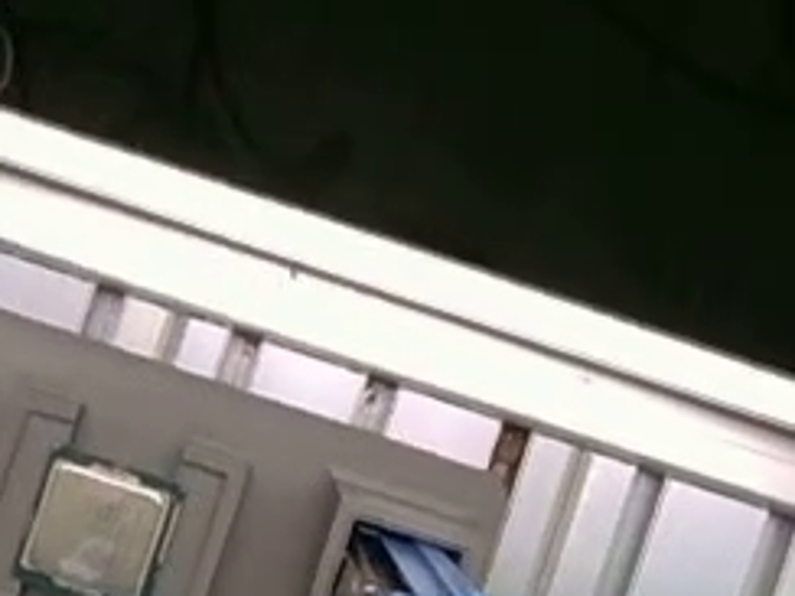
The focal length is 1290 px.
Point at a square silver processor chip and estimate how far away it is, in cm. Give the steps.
Location: (96, 532)
Opposite edges: (37, 512), (161, 553)
Size in the image = √((161 - 37)² + (553 - 512)²) = 131 px
True size ≈ 3.4 cm
Depth = focal length · true size / size in the image = 1290 · 3.4 / 131 = 33.5 cm
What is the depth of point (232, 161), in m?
1.190
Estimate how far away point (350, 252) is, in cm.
36.2
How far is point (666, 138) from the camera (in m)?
1.201
